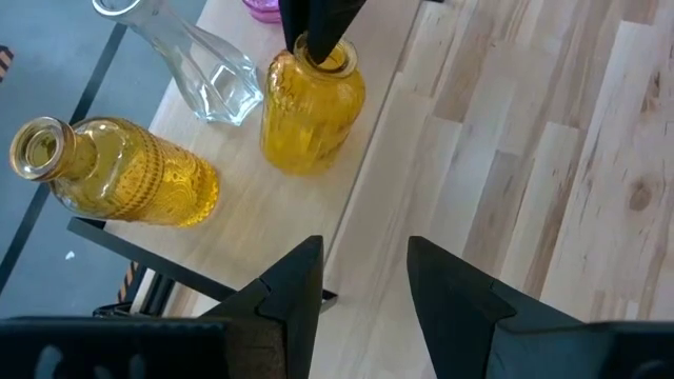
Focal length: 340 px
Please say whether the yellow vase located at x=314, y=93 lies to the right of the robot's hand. nope
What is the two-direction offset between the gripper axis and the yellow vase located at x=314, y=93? 2.4cm left, 4.3cm up
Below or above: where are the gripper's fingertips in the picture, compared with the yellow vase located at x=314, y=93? below
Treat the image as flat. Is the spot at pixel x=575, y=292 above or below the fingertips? below
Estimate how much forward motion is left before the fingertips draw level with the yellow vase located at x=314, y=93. 10.0cm
